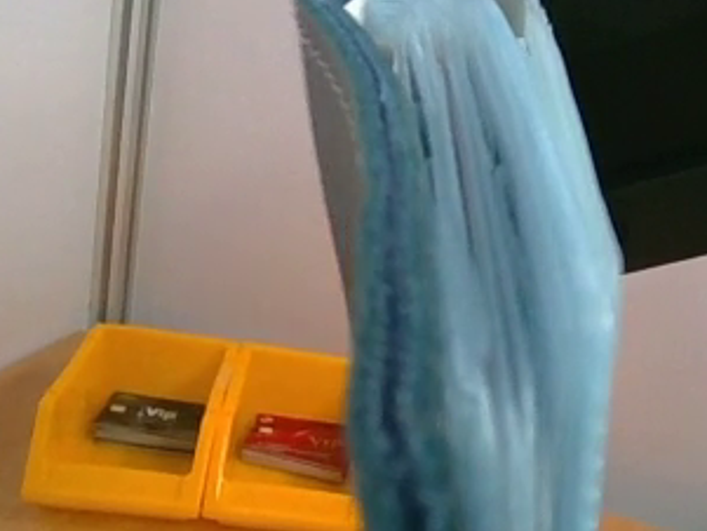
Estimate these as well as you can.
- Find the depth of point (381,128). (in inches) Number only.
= 2.8
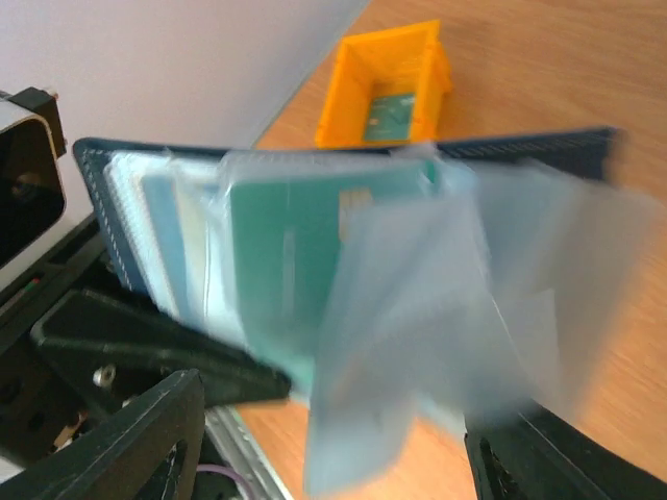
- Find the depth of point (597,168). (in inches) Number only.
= 3.8
